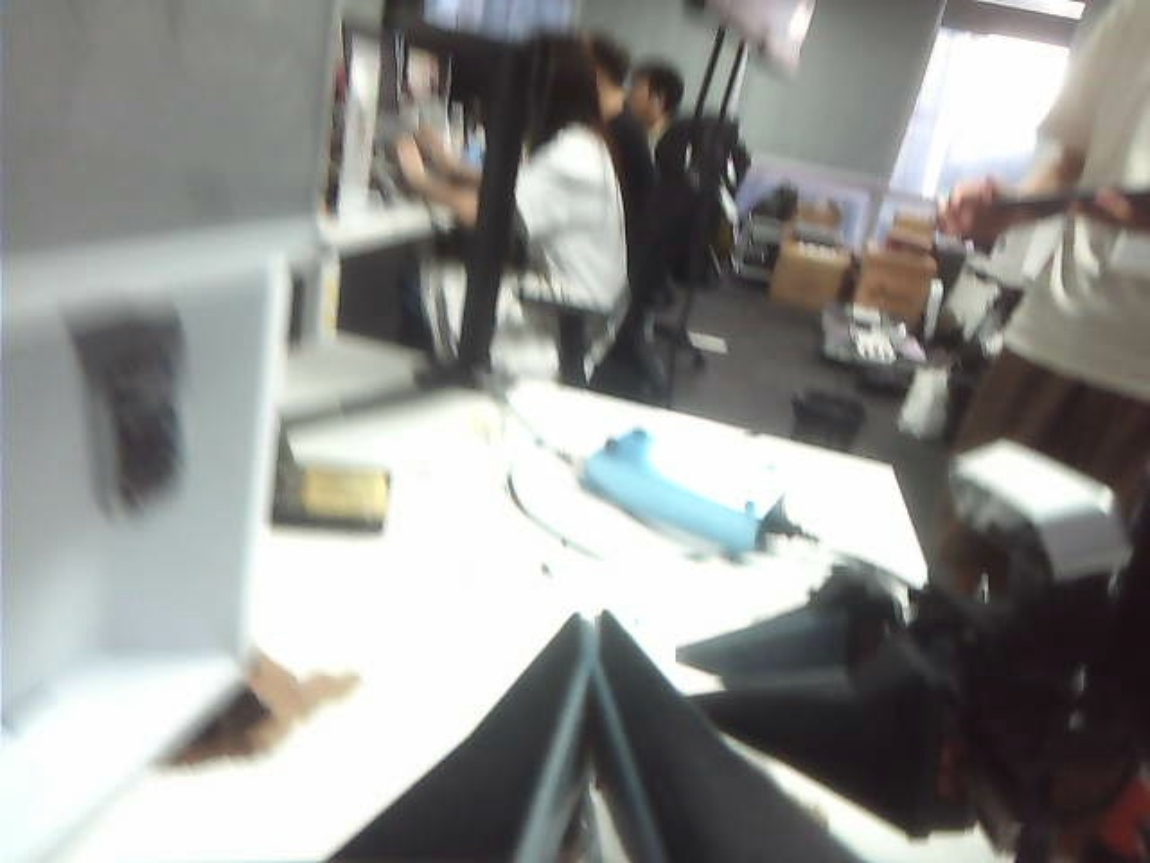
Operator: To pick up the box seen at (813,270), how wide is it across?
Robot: Maybe 0.38 meters.
